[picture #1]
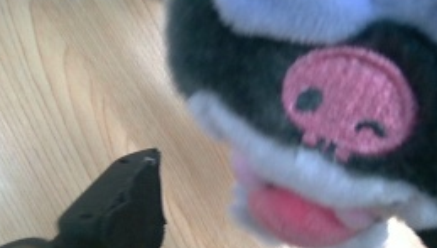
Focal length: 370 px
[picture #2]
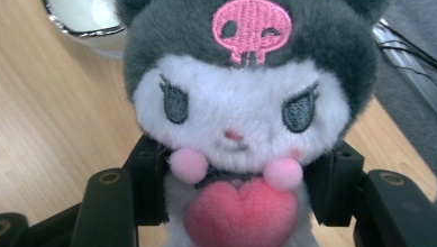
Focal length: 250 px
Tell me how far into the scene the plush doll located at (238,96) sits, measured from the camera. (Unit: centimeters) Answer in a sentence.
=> Its depth is about 6.6 centimetres.
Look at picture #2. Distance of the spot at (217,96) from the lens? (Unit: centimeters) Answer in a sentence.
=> It's 6.6 centimetres away.
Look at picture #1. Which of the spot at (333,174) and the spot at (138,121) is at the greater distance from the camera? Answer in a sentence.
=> The spot at (138,121) is further away.
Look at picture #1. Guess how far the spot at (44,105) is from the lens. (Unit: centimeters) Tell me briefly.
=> Close to 19.2 centimetres.
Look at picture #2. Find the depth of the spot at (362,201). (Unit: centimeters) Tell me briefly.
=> Estimated at 7.1 centimetres.
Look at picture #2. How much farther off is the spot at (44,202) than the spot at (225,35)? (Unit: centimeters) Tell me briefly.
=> Around 22.0 centimetres deeper.
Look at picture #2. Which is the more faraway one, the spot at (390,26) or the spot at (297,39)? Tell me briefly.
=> The spot at (390,26), I'd say.
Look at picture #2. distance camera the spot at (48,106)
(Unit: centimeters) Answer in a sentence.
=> I'd say 29.3 centimetres.
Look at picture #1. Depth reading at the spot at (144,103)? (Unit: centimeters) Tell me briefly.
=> Depth: 19.5 centimetres.
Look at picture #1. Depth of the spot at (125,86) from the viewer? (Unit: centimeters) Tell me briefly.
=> Maybe 19.5 centimetres.
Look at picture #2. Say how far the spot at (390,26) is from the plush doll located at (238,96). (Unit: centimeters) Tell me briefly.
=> Estimated: 125.3 centimetres.
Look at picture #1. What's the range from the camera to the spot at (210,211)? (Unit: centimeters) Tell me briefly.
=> Roughly 19.3 centimetres from the viewpoint.
